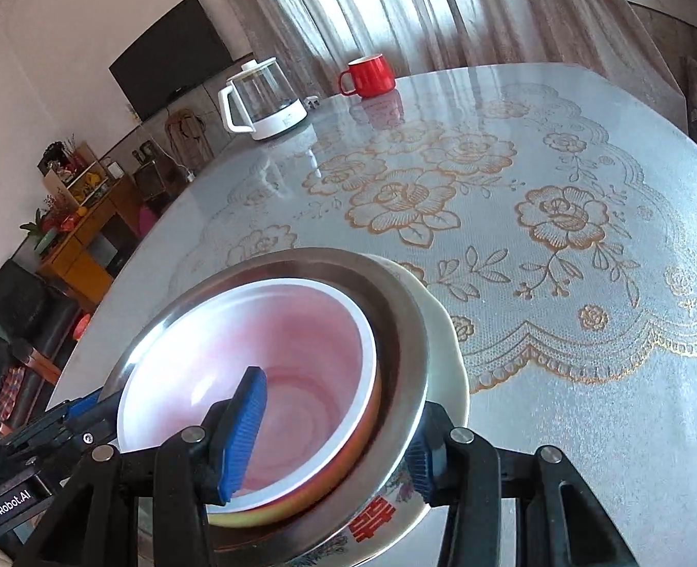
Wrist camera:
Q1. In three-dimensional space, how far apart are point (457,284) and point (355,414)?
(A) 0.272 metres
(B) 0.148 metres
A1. B

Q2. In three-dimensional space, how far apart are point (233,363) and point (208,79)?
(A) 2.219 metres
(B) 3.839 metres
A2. A

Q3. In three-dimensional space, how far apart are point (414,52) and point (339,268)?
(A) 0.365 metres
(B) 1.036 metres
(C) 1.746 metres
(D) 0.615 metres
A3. C

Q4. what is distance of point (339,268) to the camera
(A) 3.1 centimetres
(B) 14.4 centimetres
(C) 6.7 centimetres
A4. B

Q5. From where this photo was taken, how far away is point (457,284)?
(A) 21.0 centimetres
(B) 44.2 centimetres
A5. A

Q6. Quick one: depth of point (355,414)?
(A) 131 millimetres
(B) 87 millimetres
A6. B

